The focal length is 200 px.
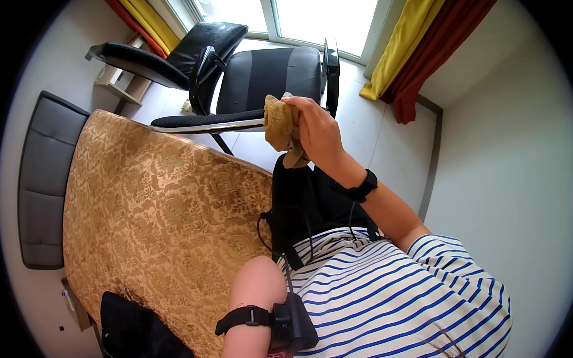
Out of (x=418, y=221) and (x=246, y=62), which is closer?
(x=418, y=221)

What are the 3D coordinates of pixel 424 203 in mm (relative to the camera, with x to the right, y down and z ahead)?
(816, 130, 938)

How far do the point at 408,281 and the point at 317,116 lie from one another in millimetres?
255

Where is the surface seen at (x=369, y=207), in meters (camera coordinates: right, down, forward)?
(0.148, 0.050, 0.322)

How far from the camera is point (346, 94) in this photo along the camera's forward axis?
1184 millimetres

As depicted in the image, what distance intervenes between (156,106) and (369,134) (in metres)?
1.653

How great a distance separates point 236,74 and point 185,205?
59.3 centimetres

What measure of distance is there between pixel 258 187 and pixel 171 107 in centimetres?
114.5

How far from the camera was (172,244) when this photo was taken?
2.106 feet

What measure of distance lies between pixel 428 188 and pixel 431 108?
1.937 ft

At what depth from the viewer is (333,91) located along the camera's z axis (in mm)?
571

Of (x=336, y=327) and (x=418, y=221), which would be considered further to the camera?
(x=418, y=221)

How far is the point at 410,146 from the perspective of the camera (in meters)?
1.036

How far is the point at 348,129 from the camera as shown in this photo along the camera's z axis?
1124 mm

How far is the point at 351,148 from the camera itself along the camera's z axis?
1.104m

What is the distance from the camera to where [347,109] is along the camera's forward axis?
115.3cm

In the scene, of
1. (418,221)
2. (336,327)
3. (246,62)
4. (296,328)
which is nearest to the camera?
(296,328)

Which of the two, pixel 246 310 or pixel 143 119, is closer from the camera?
pixel 246 310

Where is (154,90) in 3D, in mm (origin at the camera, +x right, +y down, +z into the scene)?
(-1161, -807, 1281)

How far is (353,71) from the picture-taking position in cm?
119.3

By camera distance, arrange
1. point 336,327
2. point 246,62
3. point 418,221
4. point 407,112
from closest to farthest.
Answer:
1. point 336,327
2. point 418,221
3. point 246,62
4. point 407,112

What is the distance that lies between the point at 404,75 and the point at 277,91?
67.9cm

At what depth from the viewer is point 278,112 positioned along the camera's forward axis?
28.8 cm
